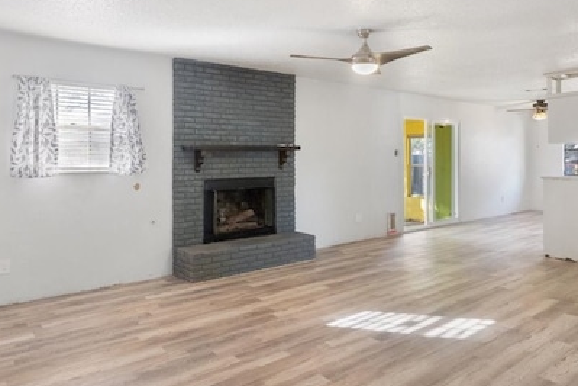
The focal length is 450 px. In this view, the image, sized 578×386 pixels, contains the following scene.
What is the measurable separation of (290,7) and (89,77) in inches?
99.1

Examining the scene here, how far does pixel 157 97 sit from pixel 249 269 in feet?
7.43

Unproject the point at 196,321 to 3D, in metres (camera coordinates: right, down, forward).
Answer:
(-0.75, 1.06, 3.88)

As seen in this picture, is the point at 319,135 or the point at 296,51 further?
the point at 319,135

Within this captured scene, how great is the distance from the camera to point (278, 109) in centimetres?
620

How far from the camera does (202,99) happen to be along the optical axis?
557cm

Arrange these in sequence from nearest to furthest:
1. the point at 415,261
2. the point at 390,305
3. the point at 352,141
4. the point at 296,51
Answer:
1. the point at 390,305
2. the point at 296,51
3. the point at 415,261
4. the point at 352,141

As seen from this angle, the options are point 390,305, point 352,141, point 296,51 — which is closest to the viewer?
point 390,305

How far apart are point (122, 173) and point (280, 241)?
6.59 feet

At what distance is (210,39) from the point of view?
4.47 m

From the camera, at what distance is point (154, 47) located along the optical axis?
190 inches

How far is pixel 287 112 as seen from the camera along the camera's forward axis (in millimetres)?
6292

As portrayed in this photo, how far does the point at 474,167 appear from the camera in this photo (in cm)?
909

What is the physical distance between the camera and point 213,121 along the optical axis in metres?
5.69

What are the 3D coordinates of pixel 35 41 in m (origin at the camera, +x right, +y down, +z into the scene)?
(-2.43, -1.48, 4.54)

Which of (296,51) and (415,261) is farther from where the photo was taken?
(415,261)

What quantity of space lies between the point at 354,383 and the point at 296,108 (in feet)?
14.4

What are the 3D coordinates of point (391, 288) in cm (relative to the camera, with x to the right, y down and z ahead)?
(109, 99, 463)

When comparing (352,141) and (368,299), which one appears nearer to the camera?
(368,299)

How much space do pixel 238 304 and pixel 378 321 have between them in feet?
4.43

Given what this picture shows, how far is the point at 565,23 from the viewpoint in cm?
361

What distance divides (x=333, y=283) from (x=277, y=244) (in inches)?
43.4

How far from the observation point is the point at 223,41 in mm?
4512
